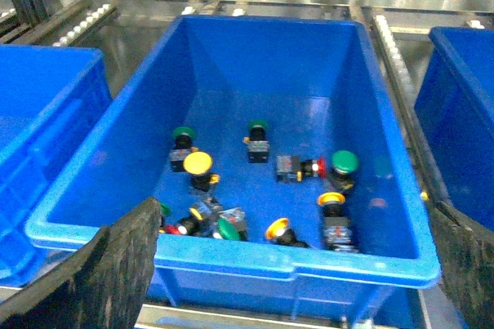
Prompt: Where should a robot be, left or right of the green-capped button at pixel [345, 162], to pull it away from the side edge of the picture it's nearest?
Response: left

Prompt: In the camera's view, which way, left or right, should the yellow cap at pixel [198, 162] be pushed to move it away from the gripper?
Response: left

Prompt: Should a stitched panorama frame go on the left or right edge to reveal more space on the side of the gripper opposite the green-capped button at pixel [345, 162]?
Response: left

